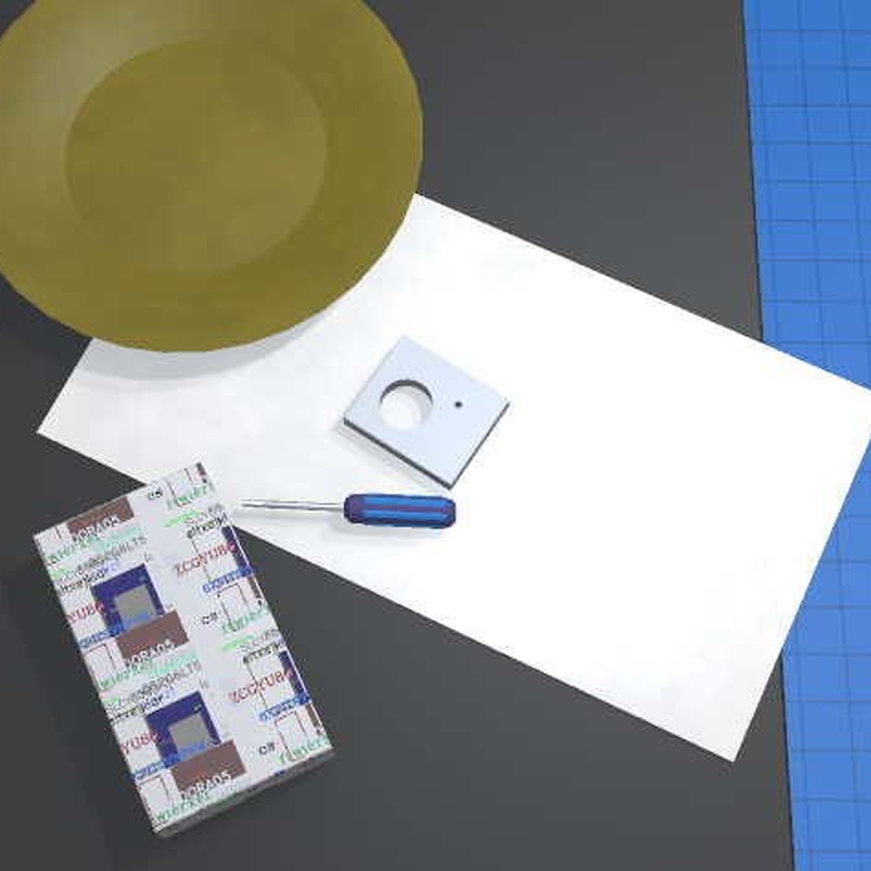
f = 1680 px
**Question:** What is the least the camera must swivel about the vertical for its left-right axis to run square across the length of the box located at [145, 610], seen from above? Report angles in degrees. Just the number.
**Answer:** 25

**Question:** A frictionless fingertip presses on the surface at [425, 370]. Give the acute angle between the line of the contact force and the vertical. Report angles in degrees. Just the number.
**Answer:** 0

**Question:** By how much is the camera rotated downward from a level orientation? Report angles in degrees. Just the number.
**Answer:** 71

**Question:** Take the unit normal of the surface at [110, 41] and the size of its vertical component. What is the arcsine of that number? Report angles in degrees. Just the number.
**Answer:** 72

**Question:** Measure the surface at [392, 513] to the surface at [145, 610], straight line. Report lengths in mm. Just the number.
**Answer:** 128

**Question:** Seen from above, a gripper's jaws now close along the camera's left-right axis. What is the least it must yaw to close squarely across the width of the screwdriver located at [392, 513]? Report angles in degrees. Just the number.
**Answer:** 86

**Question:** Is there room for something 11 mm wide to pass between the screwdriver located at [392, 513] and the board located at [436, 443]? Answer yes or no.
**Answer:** no

